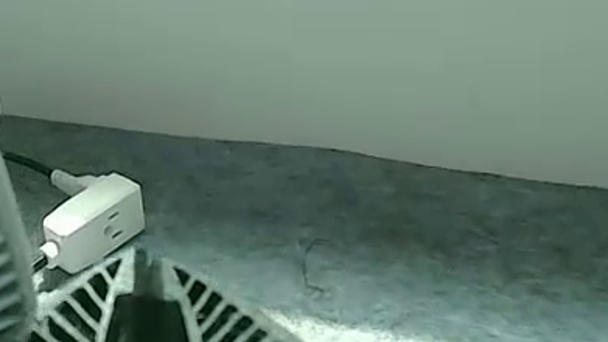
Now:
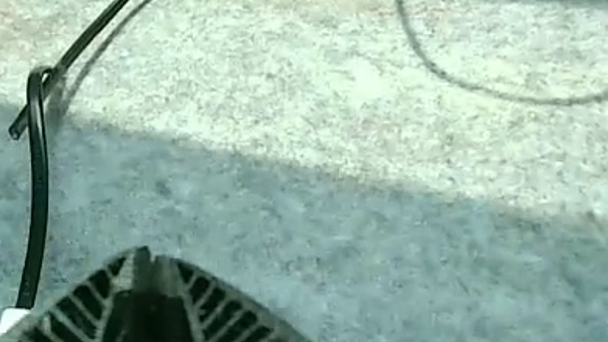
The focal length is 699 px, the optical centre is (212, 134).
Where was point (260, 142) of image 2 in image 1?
hidden
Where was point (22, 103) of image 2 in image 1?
out of view
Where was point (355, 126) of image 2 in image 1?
hidden
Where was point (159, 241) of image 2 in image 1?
out of view
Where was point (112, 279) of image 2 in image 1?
on the gripper
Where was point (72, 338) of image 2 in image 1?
on the gripper
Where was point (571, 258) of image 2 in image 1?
out of view
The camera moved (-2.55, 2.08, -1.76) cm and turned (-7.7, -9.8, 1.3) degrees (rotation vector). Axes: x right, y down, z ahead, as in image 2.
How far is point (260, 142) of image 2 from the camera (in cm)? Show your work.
Match in image 1: hidden, so can't triangulate
Depth by eye ≈ 24.8 cm
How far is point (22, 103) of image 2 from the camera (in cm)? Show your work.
Match in image 1: out of view, so can't triangulate
Depth by eye ≈ 27.9 cm
